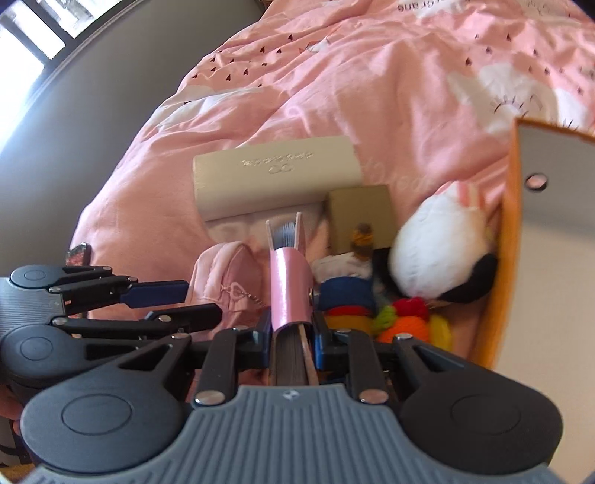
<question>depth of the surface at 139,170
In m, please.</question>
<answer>Roughly 0.26 metres</answer>
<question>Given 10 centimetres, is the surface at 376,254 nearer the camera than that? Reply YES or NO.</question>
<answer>NO</answer>
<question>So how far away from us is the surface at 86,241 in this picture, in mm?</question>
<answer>Roughly 250 millimetres</answer>
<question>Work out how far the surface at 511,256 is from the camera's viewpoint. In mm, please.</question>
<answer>Roughly 117 millimetres</answer>
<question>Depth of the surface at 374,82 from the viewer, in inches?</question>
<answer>Roughly 11 inches</answer>
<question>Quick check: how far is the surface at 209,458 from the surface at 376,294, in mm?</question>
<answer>Roughly 207 millimetres</answer>
